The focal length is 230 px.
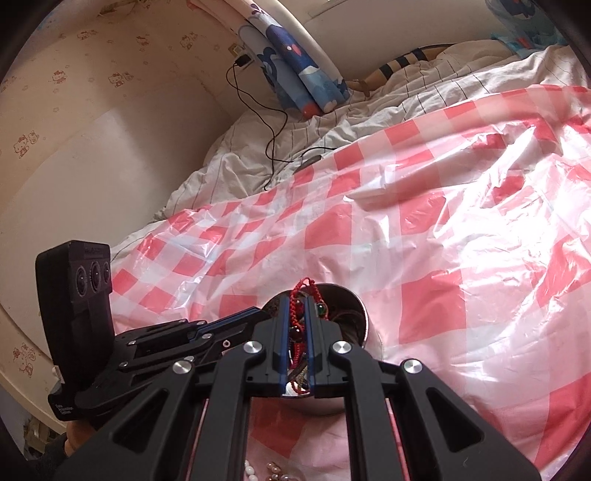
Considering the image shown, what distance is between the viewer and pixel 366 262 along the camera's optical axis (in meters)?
0.222

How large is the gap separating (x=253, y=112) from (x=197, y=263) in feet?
1.964

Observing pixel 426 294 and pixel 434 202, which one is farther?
pixel 434 202

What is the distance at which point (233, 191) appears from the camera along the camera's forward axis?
66.3 centimetres

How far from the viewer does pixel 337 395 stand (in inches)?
2.58

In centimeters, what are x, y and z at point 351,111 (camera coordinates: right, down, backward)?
(16.6, -41.5, -59.0)

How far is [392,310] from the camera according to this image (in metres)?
0.172

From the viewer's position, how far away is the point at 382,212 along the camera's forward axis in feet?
0.807

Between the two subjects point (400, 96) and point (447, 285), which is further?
point (400, 96)

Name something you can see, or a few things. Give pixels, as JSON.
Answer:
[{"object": "red braided cord bracelet", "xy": [298, 296]}, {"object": "white bead strand", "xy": [249, 470]}]

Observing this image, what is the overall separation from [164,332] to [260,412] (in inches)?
4.25

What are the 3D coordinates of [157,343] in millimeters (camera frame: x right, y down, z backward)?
(-106, 72, -138)

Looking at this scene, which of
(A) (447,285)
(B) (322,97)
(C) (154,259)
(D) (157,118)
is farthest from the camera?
(D) (157,118)

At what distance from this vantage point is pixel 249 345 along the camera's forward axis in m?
0.080

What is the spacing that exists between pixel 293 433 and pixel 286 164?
25.10 inches

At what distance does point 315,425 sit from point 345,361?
0.350 ft

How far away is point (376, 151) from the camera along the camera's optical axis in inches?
13.73

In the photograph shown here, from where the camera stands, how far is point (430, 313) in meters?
0.141
